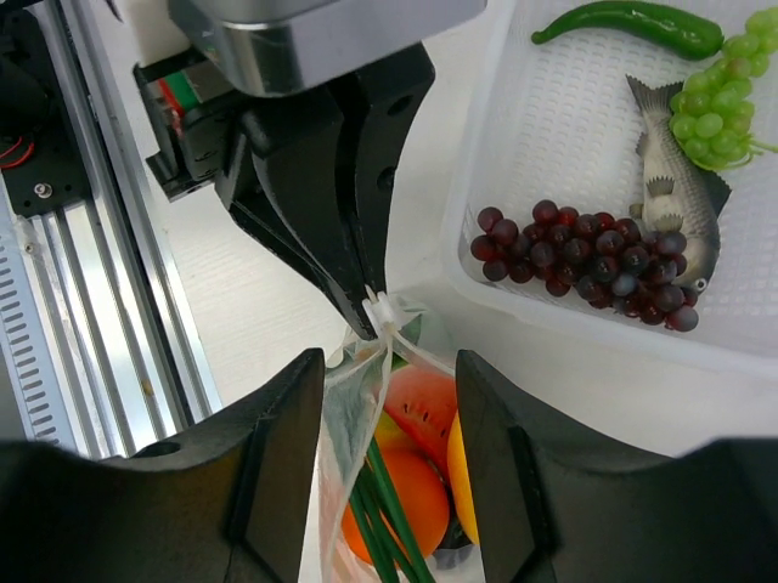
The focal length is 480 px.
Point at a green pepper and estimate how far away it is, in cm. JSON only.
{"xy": [693, 37], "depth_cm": 41.3}
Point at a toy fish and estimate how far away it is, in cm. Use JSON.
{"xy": [685, 197], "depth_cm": 38.4}
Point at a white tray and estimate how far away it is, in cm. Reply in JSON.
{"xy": [554, 124], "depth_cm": 43.5}
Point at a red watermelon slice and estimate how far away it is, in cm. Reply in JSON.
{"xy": [419, 395], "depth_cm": 30.7}
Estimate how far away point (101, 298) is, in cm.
43.1
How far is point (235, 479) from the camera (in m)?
0.067
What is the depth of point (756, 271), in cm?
36.1
